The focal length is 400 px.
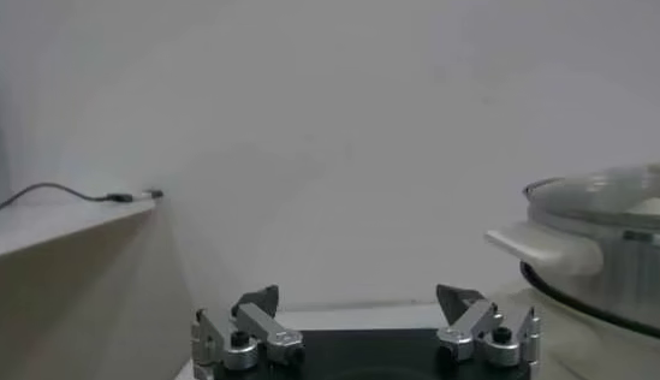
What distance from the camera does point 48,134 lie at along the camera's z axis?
0.670 metres

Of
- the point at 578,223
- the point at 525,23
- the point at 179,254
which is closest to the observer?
the point at 578,223

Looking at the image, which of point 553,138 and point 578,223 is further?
point 553,138

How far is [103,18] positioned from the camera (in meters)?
0.646

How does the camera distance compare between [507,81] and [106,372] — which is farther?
[106,372]

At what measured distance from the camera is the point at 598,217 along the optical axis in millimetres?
245

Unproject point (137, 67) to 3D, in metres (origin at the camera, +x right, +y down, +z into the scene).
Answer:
(-0.313, -0.198, 0.650)

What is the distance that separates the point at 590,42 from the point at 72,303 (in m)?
0.950

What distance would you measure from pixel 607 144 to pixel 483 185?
20.4 cm

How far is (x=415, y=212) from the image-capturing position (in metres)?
0.645

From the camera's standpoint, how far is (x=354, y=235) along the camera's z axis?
0.654 m

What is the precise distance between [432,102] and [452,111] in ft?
0.115

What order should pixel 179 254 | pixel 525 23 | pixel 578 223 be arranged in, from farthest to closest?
pixel 179 254, pixel 525 23, pixel 578 223

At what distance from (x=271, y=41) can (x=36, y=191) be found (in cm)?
47.3

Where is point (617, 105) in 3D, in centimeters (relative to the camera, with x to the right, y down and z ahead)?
(45.0, -13.2, 60.7)

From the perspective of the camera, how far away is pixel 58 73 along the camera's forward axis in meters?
0.661

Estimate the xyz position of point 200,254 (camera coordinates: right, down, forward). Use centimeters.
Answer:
(-22.0, 10.9, 67.0)

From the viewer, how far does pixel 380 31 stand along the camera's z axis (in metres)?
0.617

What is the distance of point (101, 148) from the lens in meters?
0.666

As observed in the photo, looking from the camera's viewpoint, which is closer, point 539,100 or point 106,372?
point 539,100

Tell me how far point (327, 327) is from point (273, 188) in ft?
0.777

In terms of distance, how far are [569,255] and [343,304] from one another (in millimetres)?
458

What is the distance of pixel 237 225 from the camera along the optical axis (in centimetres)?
66.3
